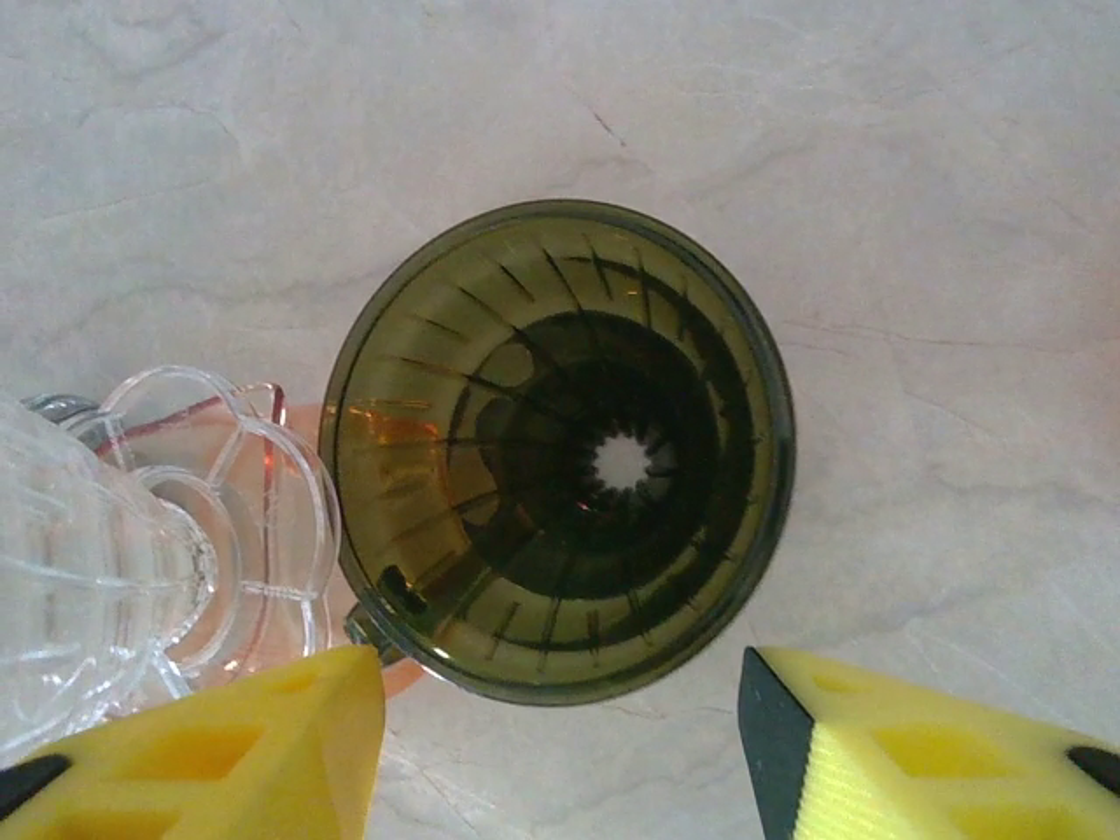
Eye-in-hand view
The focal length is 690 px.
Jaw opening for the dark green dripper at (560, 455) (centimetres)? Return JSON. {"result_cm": 10.3}
